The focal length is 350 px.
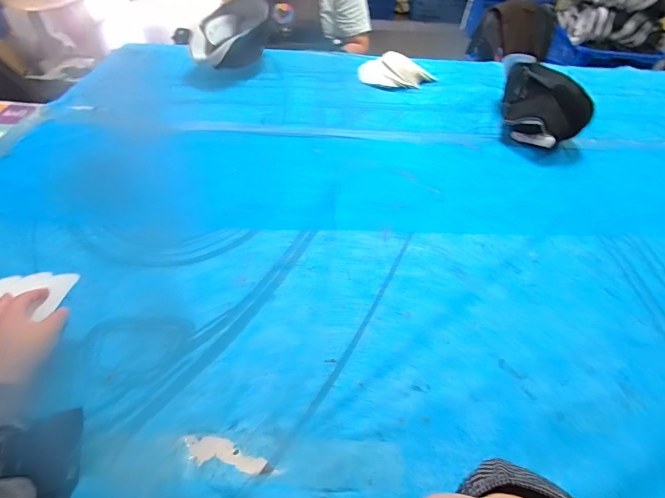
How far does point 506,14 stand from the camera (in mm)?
1518

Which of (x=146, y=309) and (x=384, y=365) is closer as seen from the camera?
(x=384, y=365)

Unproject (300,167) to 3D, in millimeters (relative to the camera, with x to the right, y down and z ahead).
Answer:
(-67, -169, 723)

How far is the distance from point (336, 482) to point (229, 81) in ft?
3.21

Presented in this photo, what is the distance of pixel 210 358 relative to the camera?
0.45 meters

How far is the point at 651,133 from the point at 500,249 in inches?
28.07

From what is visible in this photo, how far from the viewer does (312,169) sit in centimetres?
71.8

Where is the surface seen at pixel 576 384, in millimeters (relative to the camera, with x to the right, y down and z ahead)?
(314, 174, 447)

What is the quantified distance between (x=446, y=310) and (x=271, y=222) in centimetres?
32.7

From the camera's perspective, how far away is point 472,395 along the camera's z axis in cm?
42.6

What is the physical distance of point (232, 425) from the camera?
39.6 centimetres

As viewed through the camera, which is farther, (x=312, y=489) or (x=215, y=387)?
(x=215, y=387)

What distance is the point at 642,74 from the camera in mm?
1114

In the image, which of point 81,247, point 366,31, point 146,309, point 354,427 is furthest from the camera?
point 366,31

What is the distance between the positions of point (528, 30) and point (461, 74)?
0.83 meters

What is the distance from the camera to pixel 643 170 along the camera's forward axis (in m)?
0.77

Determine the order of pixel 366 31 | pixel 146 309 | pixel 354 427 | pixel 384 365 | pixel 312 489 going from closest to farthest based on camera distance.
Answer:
pixel 312 489 < pixel 354 427 < pixel 384 365 < pixel 146 309 < pixel 366 31

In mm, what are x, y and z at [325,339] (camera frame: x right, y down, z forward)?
(-9, 121, 467)

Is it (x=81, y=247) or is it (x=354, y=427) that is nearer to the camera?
(x=354, y=427)

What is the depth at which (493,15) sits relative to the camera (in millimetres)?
1461

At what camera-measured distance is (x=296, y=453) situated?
1.249 feet

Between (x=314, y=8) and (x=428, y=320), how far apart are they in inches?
52.64

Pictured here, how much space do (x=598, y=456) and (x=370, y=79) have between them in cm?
95.8
